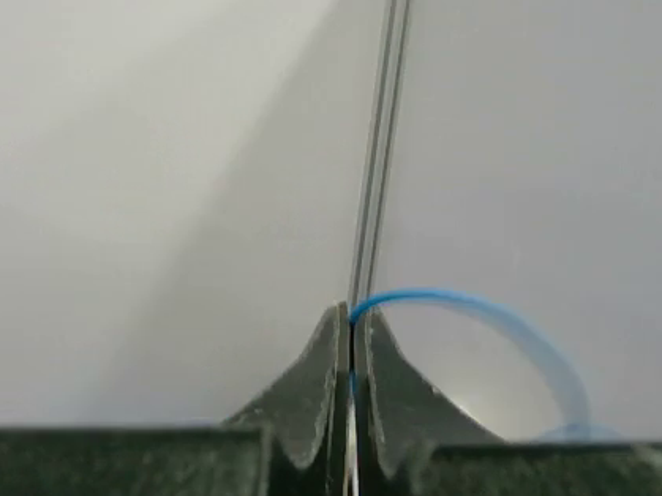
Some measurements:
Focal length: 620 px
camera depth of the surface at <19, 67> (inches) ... 23
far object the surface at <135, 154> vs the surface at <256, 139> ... surface at <256, 139>
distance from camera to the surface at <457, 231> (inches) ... 35
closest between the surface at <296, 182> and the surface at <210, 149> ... surface at <210, 149>
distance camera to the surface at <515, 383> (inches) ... 33
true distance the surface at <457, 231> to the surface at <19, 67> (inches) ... 23
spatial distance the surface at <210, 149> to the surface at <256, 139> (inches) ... 3
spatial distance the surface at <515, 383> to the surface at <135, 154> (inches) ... 23
